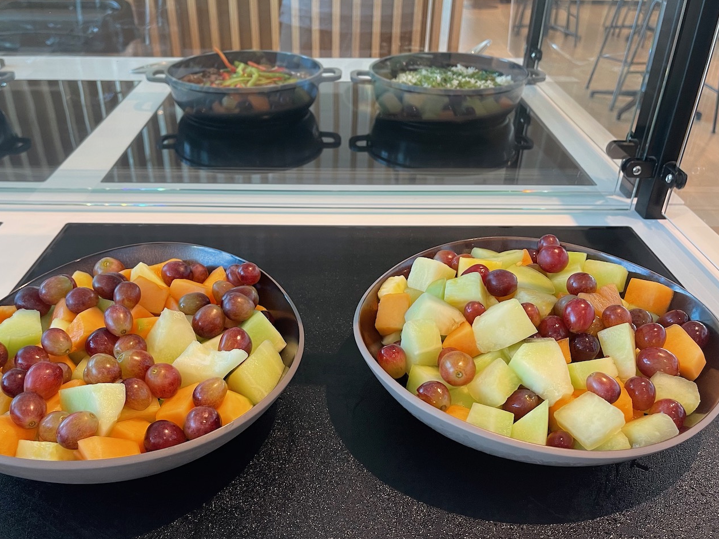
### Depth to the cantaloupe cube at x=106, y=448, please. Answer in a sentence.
Along the camera's viewing axis, the cantaloupe cube at x=106, y=448 is 60 centimeters out.

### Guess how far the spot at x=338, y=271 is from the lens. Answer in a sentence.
Relative to the camera, the spot at x=338, y=271 sits at a depth of 98 centimeters.

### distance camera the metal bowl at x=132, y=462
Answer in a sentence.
The distance from the camera to the metal bowl at x=132, y=462 comes out to 59 centimeters.

